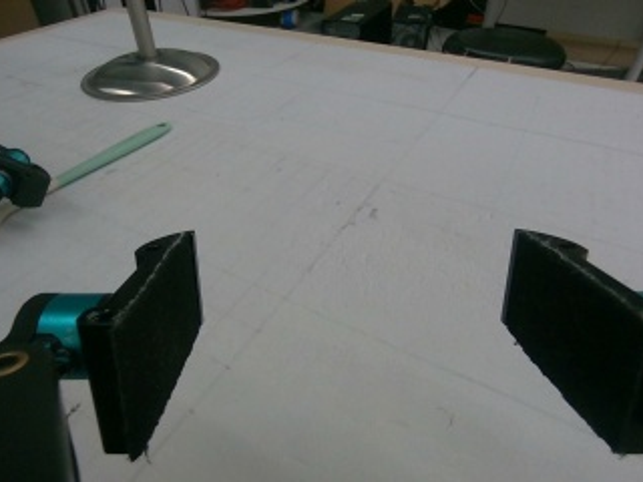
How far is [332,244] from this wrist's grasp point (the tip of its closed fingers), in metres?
0.14

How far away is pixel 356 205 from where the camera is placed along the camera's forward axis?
286mm

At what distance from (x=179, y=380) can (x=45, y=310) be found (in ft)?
0.42

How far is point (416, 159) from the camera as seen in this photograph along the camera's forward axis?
1.079ft

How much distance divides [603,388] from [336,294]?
0.16 metres

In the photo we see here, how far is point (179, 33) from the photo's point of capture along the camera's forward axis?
601 millimetres

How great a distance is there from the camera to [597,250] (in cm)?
25.3

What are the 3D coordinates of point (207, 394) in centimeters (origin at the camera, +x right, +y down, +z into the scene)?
(-4.8, 6.6, 18.4)

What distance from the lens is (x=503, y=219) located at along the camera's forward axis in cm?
27.4

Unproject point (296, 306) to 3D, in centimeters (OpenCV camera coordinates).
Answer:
(-1.3, 3.3, 22.1)

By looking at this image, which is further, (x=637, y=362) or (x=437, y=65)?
(x=437, y=65)

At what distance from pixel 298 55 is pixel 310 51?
0.70 inches

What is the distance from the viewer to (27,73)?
19.36 inches

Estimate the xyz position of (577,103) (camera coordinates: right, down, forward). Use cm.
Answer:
(23.4, -12.6, 40.3)

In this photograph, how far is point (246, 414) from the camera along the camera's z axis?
0.18 metres

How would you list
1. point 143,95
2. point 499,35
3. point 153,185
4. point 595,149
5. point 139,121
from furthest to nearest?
point 499,35 > point 143,95 > point 139,121 > point 595,149 > point 153,185

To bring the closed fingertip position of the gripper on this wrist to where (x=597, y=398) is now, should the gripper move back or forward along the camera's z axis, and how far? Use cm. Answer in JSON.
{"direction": "back", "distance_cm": 3.7}

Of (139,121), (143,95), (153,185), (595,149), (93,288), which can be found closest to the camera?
(93,288)

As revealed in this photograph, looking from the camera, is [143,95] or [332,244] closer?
[332,244]

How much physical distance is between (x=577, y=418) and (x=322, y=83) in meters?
0.37

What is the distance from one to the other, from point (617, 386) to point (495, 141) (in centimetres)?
30.9

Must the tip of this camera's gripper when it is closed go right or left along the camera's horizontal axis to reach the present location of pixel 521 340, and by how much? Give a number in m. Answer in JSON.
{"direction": "right", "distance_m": 0.040}

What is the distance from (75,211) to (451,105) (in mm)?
323

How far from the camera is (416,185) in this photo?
303 mm

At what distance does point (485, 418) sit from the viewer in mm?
177

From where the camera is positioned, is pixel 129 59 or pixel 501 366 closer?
pixel 501 366

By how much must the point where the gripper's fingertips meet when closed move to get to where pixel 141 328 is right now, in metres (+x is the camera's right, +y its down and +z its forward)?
(-0.035, 0.008, -0.041)
